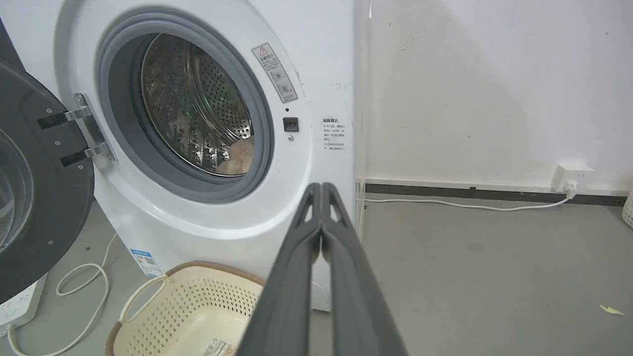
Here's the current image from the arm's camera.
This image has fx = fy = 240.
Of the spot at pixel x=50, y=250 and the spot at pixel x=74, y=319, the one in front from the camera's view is the spot at pixel x=50, y=250.
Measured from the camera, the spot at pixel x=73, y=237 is 18.3 inches away.
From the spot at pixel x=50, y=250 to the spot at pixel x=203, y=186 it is 11.8 inches.
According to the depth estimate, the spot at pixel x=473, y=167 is 33.0 inches from the camera.
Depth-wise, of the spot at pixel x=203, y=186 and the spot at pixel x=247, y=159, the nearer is the spot at pixel x=203, y=186.
